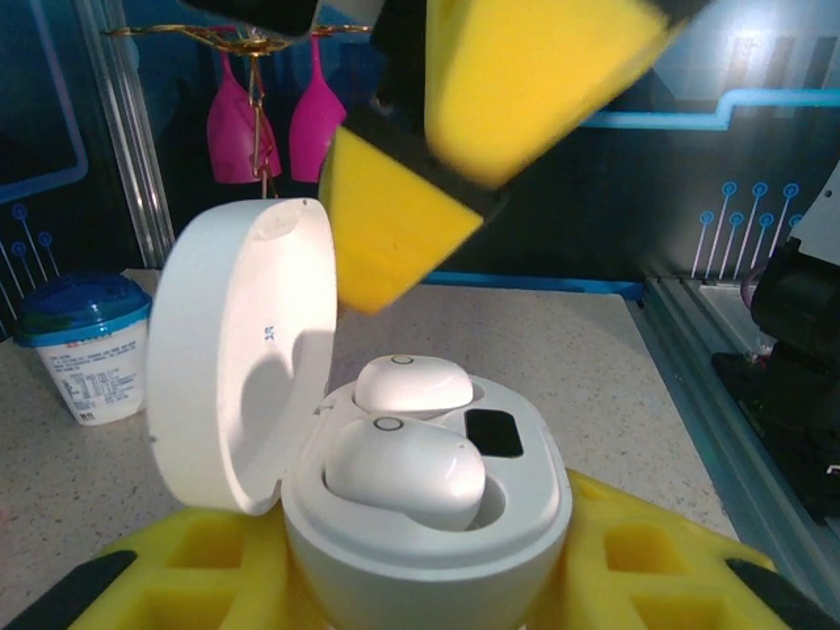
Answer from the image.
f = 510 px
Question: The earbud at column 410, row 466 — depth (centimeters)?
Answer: Around 6.1 cm.

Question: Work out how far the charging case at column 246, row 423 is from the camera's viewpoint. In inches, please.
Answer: Around 2.8 in.

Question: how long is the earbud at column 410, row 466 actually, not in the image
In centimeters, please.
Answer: Around 2.0 cm.

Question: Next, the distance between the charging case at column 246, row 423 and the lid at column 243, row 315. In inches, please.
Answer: Around 0.6 in.

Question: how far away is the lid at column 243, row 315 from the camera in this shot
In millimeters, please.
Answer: Around 76 mm.

